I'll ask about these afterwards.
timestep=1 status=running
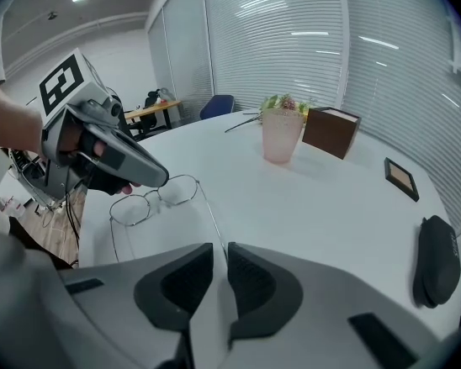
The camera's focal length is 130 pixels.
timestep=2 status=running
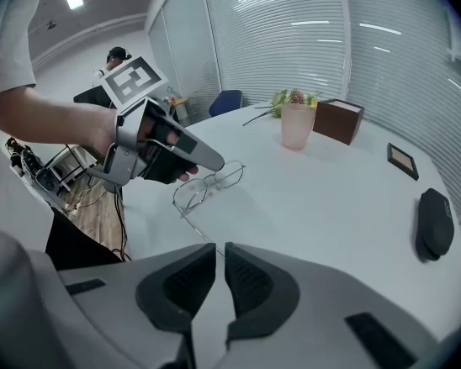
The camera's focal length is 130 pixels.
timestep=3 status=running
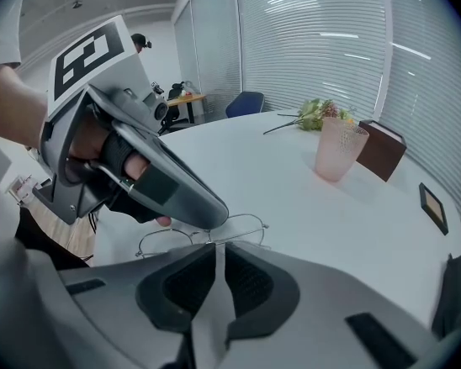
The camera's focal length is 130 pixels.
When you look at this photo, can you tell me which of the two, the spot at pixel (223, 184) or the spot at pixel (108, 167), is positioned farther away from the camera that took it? the spot at pixel (223, 184)
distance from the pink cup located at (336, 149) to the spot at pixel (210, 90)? 195.6 cm
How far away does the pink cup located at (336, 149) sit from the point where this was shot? 16.4 cm
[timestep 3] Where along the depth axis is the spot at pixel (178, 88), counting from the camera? 214.7 cm
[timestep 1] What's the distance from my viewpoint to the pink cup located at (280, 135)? 20.8 cm
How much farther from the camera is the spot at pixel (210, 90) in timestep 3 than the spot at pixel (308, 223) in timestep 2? 140.2 cm
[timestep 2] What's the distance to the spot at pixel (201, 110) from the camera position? 167.4 cm
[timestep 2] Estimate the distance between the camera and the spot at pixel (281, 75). 67.2 cm
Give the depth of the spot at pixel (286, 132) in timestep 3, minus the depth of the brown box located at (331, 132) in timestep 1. 12.0 cm
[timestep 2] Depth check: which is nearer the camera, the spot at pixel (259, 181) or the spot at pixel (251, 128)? the spot at pixel (259, 181)
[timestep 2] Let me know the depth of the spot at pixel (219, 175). 25.4 cm
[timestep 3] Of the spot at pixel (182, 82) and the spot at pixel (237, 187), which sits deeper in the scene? the spot at pixel (182, 82)
